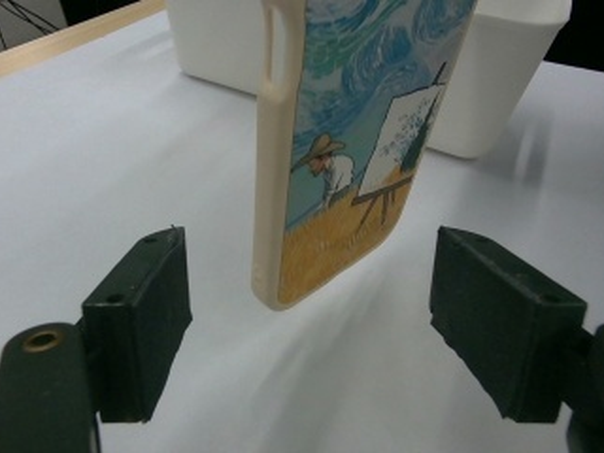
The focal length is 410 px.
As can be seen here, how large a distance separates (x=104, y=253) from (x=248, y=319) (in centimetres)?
8.9

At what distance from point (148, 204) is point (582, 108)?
0.367 m

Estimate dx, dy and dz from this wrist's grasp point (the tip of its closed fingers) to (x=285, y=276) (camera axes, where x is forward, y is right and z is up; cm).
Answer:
(2.4, -0.8, -0.9)

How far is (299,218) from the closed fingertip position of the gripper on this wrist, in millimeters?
17

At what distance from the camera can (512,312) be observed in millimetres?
76

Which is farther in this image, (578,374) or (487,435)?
(487,435)

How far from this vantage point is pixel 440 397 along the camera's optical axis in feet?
0.580

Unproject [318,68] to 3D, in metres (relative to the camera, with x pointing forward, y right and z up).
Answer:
(0.102, 0.004, 0.039)

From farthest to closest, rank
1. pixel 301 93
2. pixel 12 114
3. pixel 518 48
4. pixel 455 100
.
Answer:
pixel 12 114, pixel 455 100, pixel 518 48, pixel 301 93

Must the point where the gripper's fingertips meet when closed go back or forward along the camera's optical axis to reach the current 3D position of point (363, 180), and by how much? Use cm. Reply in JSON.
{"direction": "forward", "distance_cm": 3.2}

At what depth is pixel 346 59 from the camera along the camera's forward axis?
0.108 metres

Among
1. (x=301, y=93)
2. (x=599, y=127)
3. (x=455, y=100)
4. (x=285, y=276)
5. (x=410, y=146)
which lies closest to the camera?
(x=301, y=93)

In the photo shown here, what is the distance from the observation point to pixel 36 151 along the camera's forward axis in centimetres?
27.2

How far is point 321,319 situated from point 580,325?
13.6 cm

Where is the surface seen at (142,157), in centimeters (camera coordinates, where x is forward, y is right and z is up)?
(27.7, -11.1, 4.8)

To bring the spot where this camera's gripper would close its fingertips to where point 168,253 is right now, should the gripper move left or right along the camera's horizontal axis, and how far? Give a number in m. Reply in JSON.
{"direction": "left", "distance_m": 0.031}

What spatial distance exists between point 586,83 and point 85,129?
44.6 centimetres

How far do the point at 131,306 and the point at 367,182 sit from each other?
102mm

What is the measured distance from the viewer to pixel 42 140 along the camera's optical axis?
28.2 centimetres

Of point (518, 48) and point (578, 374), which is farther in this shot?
point (518, 48)

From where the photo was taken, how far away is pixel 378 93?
126 millimetres

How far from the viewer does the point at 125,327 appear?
2.61 inches

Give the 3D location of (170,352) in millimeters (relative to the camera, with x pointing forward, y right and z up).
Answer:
(86, -28, -27)

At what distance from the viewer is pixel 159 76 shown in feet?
1.187

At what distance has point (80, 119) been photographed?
30.3 cm

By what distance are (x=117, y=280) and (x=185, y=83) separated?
1.043ft
